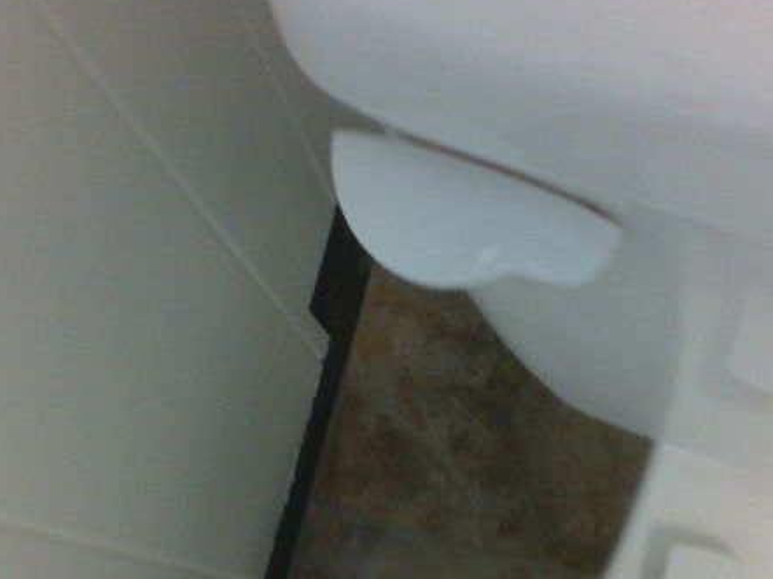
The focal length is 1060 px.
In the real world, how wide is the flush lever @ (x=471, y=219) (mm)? 31 millimeters
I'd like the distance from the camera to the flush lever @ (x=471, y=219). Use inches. 10.0 inches
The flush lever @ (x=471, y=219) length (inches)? 2.7 inches
